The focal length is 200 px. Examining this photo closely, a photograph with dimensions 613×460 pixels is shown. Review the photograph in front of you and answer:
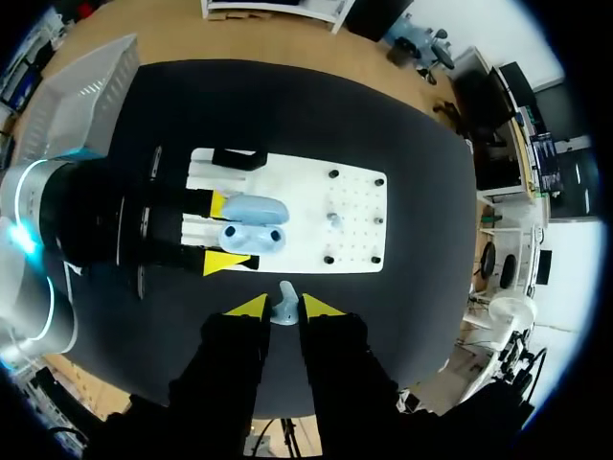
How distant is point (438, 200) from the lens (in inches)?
13.40

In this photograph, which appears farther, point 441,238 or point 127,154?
point 441,238

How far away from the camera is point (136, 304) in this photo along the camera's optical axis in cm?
22.0

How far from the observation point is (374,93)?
1.031 feet

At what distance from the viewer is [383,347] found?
1.014 feet

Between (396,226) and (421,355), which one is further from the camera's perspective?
(421,355)

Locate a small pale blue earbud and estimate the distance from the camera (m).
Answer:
(284, 312), 0.096 m

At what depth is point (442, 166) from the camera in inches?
13.76

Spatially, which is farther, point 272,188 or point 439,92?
point 439,92

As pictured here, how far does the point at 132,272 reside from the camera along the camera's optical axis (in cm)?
12.6

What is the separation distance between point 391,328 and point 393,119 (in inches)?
15.66

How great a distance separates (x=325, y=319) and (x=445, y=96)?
250.6 cm

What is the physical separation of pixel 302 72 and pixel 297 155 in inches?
6.66

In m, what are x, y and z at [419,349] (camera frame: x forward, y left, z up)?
(0.333, -0.289, -0.289)

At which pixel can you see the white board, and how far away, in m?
(357, 221), 0.290 m

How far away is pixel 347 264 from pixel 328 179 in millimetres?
125

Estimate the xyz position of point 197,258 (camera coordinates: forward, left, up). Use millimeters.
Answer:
(141, 73, -26)

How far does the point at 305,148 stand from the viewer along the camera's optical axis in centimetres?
27.9

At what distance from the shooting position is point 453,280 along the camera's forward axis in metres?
0.35
